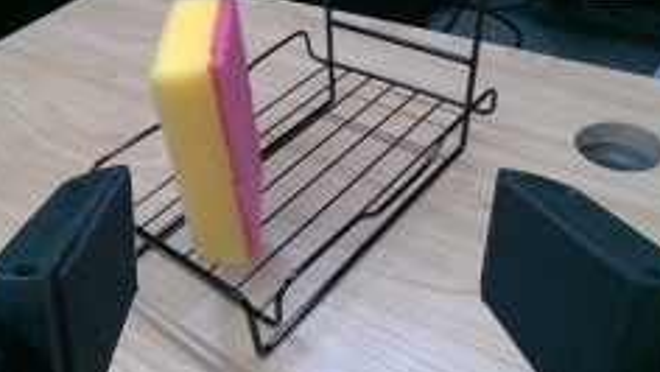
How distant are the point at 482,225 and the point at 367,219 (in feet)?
0.21

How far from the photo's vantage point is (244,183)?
0.26 m

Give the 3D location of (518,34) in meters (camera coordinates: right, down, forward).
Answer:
(0.520, -0.422, 1.768)

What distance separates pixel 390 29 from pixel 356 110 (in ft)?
0.40

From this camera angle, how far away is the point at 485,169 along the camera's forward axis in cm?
38.5

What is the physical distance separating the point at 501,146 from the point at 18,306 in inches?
14.46

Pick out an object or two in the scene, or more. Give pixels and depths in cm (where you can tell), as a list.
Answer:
- yellow-and-pink rectangular sponge [211,118]: 23.3 cm
- black wire rack [370,183]

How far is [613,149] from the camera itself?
1.370 ft

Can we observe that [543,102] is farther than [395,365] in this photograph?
Yes

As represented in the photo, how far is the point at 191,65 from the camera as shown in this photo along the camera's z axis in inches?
8.73

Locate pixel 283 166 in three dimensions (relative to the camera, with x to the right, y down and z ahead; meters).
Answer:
(-0.032, -0.013, 0.403)

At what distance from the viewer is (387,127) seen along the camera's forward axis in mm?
426

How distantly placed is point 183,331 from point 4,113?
29.4cm

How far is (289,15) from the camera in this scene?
0.57 m

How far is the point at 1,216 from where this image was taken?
14.97 inches

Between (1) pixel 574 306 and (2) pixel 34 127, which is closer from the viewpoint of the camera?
(1) pixel 574 306

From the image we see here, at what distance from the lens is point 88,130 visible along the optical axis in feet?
1.48

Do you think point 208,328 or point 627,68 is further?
point 627,68
